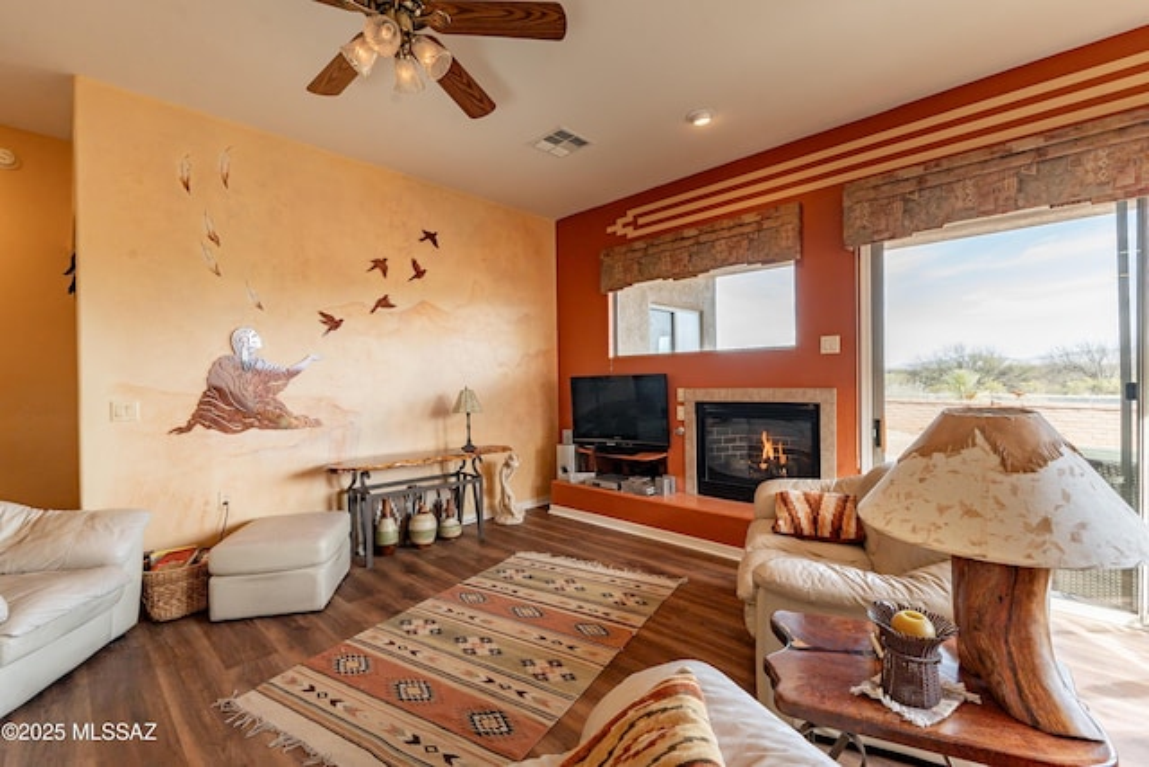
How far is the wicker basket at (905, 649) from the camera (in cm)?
97.2
